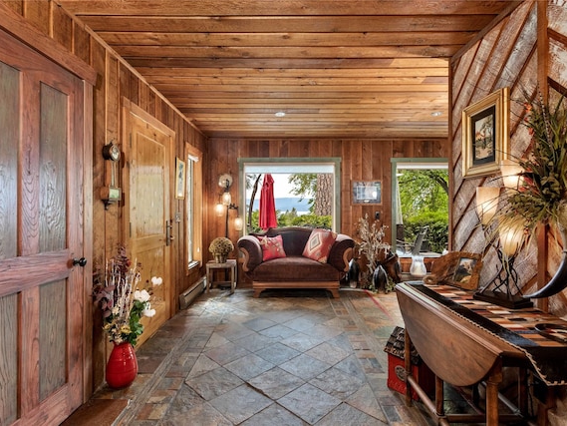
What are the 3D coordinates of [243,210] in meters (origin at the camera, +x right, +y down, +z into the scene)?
(-0.65, -0.05, 4.81)

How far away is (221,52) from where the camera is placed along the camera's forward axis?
218 centimetres

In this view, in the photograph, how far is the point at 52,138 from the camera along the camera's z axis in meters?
1.58

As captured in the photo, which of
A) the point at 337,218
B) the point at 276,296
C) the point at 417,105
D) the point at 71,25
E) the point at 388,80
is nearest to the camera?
the point at 71,25

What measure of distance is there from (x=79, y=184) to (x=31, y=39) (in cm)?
75

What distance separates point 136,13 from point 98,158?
927mm

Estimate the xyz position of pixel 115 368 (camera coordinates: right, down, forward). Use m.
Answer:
(-1.11, 1.02, 1.94)

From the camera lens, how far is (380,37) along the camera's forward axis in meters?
1.95

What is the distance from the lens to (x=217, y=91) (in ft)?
9.65

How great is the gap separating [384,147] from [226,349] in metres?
3.87

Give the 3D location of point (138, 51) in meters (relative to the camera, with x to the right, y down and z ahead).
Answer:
(-1.07, -1.19, 2.17)

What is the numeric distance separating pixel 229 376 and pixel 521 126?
2346 mm

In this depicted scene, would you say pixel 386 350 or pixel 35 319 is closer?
pixel 35 319

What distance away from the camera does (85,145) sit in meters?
1.83

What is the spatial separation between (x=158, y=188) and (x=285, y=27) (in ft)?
6.32

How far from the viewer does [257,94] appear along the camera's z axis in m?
3.01

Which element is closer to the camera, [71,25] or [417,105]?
[71,25]

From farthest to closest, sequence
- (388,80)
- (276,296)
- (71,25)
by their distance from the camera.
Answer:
(276,296), (388,80), (71,25)

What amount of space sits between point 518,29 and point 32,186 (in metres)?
2.60

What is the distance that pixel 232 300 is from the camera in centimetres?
390

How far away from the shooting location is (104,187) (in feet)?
6.63

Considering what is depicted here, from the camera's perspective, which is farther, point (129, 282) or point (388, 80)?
point (388, 80)

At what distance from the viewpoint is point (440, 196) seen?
267 inches
